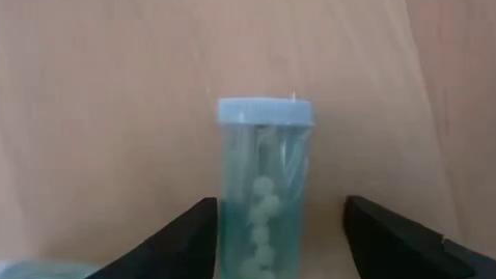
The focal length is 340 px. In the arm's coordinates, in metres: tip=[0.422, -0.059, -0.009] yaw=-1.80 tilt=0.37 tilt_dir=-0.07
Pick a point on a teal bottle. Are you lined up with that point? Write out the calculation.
Teal bottle: pixel (262, 214)
Where the gripper would land: (285, 213)
Offset right in the image ≈ -0.007 m
Offset up in the image ≈ 0.000 m
Image right, in the arm's axes = (cos(yaw), sin(yaw)) = (cos(-1.80), sin(-1.80)) = (-0.227, -0.974)
Image up, in the arm's axes = (-sin(yaw), cos(yaw)) = (0.974, -0.227)
Move = offset right × image right + offset up × image up = -0.007 × (-0.227, -0.974) + 0.000 × (0.974, -0.227) = (0.002, 0.007) m
New position = tip + move = (0.422, -0.059) + (0.002, 0.007) = (0.424, -0.052) m
Distance to move = √(0.002² + 0.007²) = 0.007 m
Lined up (within 0.02 m)? 0.007 < 0.02, so yes
